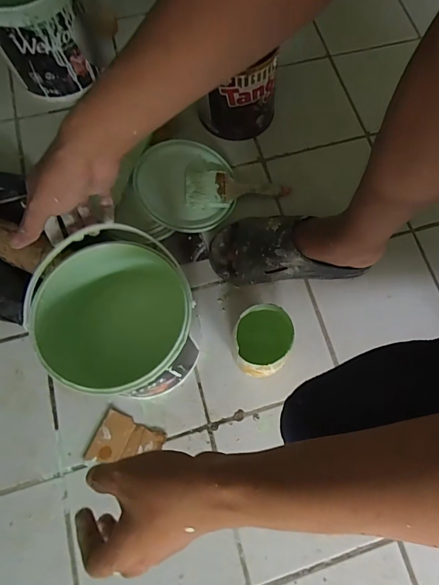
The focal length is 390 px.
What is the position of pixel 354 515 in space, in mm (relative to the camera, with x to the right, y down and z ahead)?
(83, 134, 230)

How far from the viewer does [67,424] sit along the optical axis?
1.974 feet

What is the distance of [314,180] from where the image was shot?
707mm

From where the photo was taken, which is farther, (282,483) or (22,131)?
(22,131)

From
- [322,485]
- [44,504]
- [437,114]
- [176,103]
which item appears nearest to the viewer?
[322,485]

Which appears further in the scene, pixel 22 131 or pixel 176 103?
pixel 22 131

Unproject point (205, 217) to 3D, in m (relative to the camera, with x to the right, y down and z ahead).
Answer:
(-0.020, -0.131, 0.671)

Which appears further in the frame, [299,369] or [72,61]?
[72,61]

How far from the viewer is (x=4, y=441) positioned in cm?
59.9

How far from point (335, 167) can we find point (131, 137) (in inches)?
18.41

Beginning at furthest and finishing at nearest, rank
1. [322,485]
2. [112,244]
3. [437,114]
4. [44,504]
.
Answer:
[44,504] → [112,244] → [437,114] → [322,485]

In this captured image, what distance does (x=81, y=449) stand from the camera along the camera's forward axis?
59.2cm

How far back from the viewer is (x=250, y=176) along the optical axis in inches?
28.12

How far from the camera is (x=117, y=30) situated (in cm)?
81.8

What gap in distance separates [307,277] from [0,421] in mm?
516

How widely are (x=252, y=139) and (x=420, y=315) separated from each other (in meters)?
0.44

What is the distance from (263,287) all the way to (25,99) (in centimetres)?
59.3

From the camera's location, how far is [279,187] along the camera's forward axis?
27.41 inches

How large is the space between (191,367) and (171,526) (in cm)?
35.6

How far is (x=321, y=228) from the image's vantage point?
0.57 m

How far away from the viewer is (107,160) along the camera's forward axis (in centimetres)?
37.0

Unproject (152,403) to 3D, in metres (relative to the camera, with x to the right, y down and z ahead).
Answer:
(-0.096, 0.166, 0.601)

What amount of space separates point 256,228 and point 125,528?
446mm
